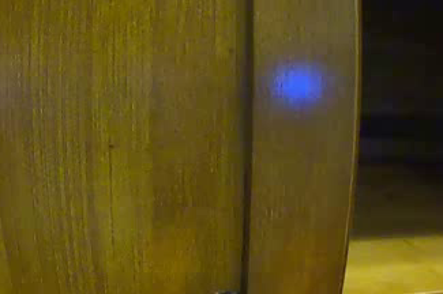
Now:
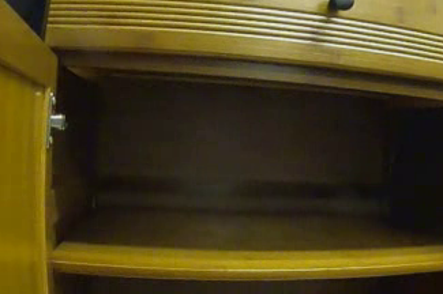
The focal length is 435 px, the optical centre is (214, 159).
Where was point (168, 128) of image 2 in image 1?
hidden
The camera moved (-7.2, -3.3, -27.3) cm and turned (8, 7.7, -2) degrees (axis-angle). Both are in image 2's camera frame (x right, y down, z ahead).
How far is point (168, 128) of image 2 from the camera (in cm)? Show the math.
In image 1: hidden, so can't triangulate
Depth ≈ 69.3 cm
